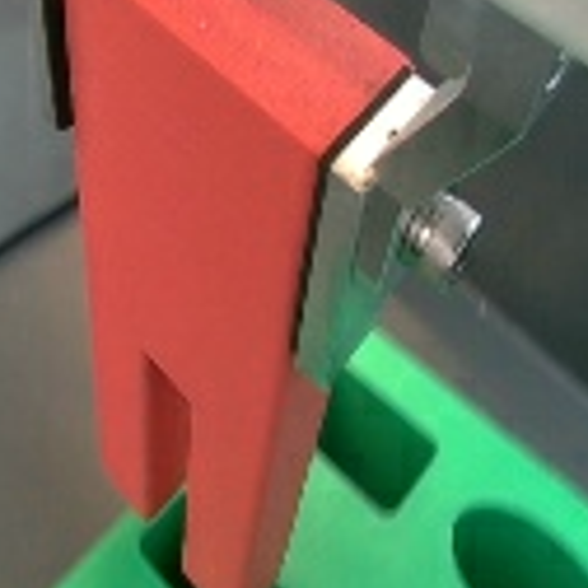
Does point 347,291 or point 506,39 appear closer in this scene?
point 506,39

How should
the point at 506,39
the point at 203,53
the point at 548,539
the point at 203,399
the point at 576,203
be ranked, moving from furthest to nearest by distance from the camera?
the point at 576,203 → the point at 548,539 → the point at 203,399 → the point at 203,53 → the point at 506,39

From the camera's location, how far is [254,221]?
0.13m

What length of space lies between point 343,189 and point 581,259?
281 millimetres

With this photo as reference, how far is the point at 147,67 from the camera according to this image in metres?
0.13

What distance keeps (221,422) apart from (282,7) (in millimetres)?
73

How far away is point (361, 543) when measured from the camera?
0.26 m

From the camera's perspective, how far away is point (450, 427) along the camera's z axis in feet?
0.97

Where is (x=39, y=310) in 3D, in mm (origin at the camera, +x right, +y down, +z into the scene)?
(-135, 6, 373)

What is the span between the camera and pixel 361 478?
332 mm

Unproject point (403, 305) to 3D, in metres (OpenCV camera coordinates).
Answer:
(0.056, 0.005, 0.399)

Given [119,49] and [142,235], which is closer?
[119,49]

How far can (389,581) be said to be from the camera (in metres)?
0.26

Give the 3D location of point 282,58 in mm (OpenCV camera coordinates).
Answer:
(-2, -28, 120)

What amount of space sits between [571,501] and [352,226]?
0.20 m

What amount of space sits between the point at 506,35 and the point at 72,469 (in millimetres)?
272

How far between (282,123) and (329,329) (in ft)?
0.10

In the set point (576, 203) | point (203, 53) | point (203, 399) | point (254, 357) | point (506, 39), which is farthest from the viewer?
point (576, 203)

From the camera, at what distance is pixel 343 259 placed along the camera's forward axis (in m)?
0.12

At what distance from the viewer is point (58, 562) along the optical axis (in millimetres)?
297

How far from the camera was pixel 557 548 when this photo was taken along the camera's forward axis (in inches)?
10.81

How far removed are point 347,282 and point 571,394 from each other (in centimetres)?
28.4

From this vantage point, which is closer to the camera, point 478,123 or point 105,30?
point 478,123
